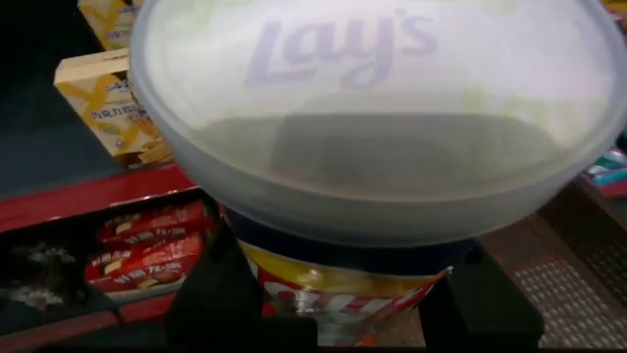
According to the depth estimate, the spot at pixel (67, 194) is 36.1 centimetres from the camera.
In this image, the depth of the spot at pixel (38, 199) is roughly 35.9 centimetres.
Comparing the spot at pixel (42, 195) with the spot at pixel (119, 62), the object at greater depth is the spot at pixel (42, 195).
